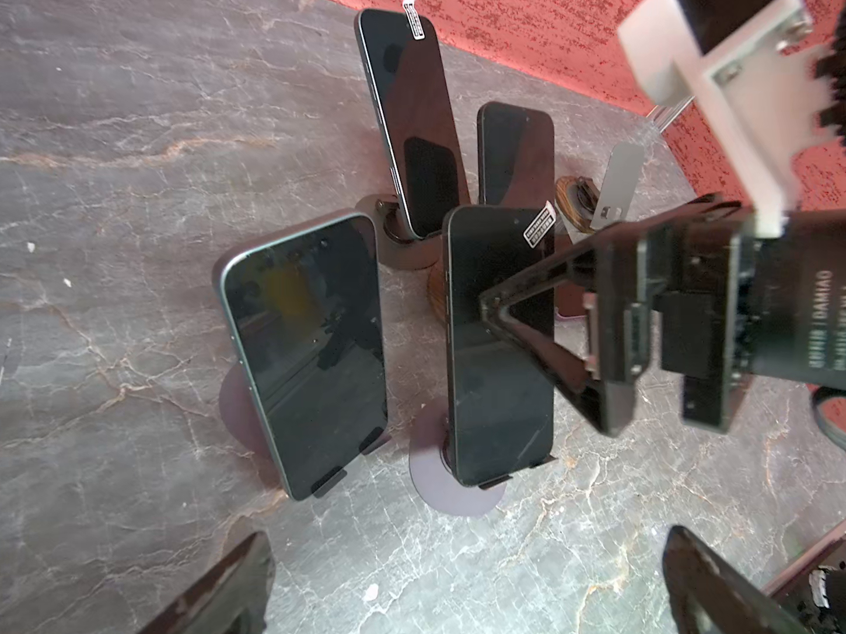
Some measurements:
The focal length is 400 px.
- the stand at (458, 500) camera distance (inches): 11.2
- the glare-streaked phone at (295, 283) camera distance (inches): 6.3
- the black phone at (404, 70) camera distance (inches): 11.3
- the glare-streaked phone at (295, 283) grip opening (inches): 2.7
